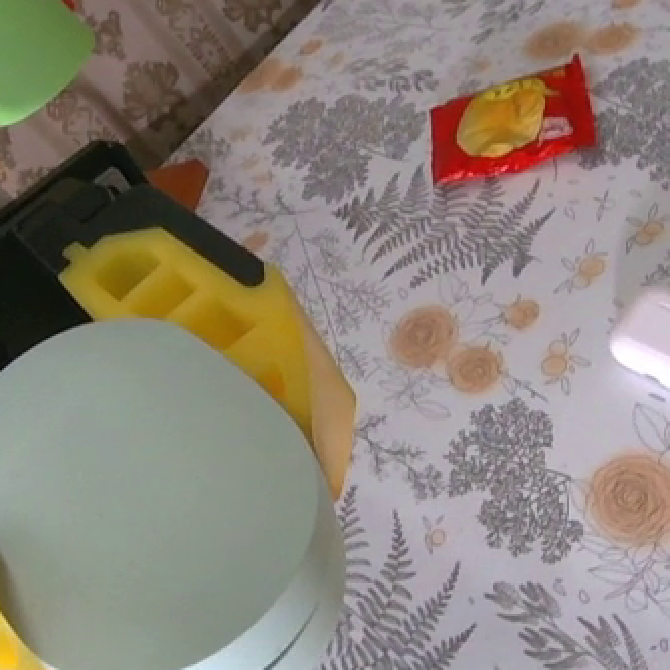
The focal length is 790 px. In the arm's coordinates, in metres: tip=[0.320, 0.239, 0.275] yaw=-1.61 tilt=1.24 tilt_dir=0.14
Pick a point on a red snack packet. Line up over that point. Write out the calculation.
Red snack packet: at (501, 129)
Spot straight below the gripper: (335, 568)
Error right in the image ≈ 0.005 m
Error up in the image ≈ 0.360 m
Image right, in the arm's axes = (cos(yaw), sin(yaw)) = (cos(-1.61), sin(-1.61)) = (-0.039, -0.999)
Image up, in the arm's axes = (-sin(yaw), cos(yaw)) = (0.999, -0.039)
Move = error right × image right + error up × image up = 0.005 × (-0.039, -0.999) + 0.360 × (0.999, -0.039) = (0.359, -0.019) m
Target = tip + move = (0.320, 0.239) + (0.359, -0.019) = (0.679, 0.220) m
Length of the move = √(0.359² + (-0.019)²) = 0.360 m
Lined up to begin with (within 0.02 m)? 0.360 ≥ 0.02, so no
